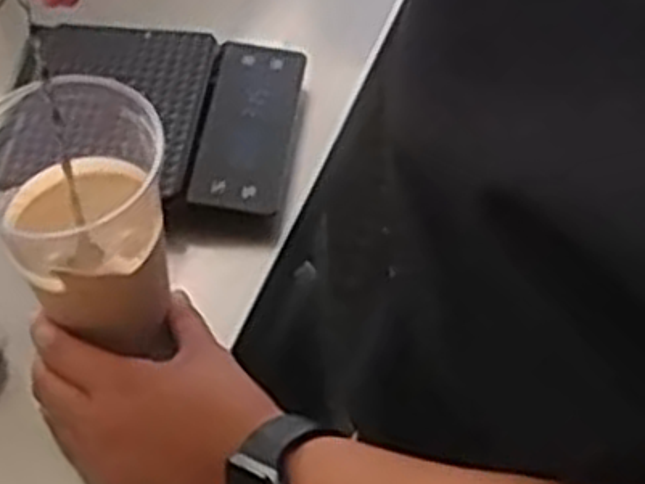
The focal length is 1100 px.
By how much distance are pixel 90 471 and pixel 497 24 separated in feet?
1.041

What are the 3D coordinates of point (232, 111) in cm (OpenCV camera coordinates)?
(-5.5, -7.9, 66.7)

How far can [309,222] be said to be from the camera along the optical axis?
25.40 inches

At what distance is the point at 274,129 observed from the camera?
664 mm

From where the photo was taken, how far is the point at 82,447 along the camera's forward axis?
543mm

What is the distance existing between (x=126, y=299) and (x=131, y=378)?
0.231ft

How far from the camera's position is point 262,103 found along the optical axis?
673 millimetres

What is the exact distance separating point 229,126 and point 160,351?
0.498 feet

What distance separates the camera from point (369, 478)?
1.534 ft

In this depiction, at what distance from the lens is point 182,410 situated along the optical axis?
0.518 m

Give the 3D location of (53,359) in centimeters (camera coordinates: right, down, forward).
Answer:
(-13.3, 5.8, 53.9)

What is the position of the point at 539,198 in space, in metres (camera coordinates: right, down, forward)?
(0.058, -0.012, 0.299)

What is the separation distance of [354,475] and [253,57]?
312mm

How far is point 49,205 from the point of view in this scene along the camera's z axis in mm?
555

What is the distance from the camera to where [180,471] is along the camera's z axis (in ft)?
1.664

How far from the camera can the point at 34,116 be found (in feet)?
1.790
